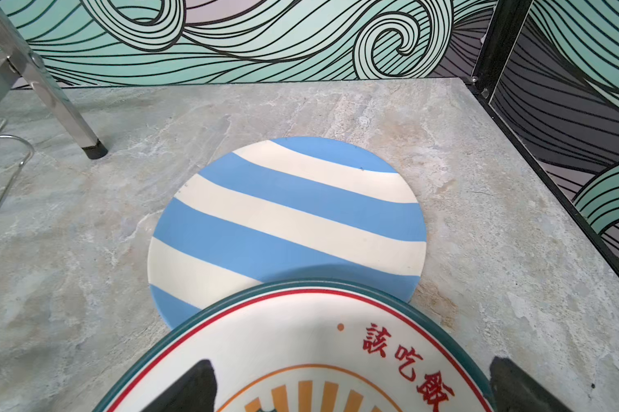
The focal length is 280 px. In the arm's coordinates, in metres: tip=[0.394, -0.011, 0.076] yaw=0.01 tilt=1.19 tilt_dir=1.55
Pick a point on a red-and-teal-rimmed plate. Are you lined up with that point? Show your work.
Red-and-teal-rimmed plate: at (347, 382)
Going straight down, the gripper lands at: (341, 407)
Offset right in the image ≈ 0.003 m
Offset up in the image ≈ 0.011 m
Image right, in the arm's axes = (cos(yaw), sin(yaw)) = (cos(0.01), sin(0.01)) = (1.000, 0.010)
Image up, in the arm's axes = (-sin(yaw), cos(yaw)) = (-0.010, 1.000)
Move = offset right * image right + offset up * image up = 0.003 * (1.000, 0.010) + 0.011 * (-0.010, 1.000) = (0.003, 0.011) m
Goal = tip + move = (0.394, -0.011) + (0.003, 0.011) = (0.397, 0.000) m
Distance to move = sqrt(0.003^2 + 0.011^2) = 0.011 m
Lined up (within 0.02 m)? 0.011 < 0.02, so yes
